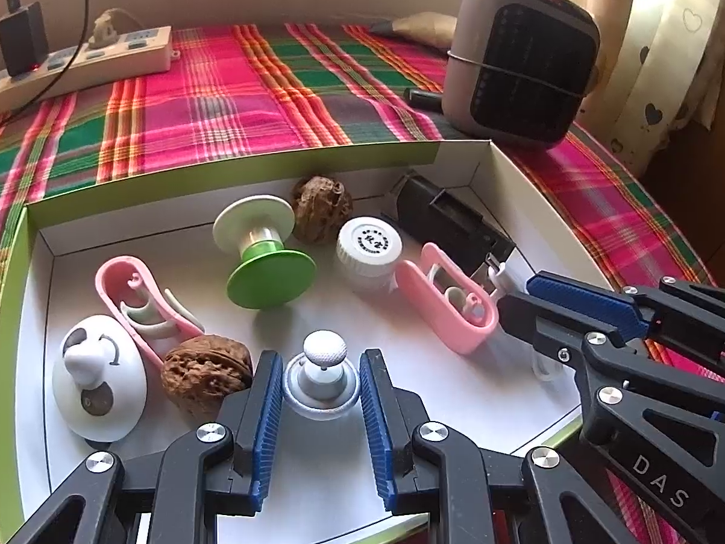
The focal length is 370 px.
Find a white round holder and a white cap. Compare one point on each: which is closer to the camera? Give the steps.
White round holder: at (97, 379), depth ≈ 9.7 cm
White cap: at (369, 249), depth ≈ 14.7 cm
Depths: 9.7 < 14.7
Closer to the camera: white round holder
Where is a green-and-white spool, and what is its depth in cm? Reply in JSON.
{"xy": [262, 255], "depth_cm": 12.1}
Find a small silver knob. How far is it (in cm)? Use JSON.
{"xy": [321, 379], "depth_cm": 10.8}
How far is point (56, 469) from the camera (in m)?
0.092
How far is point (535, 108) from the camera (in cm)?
22.4
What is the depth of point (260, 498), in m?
0.068
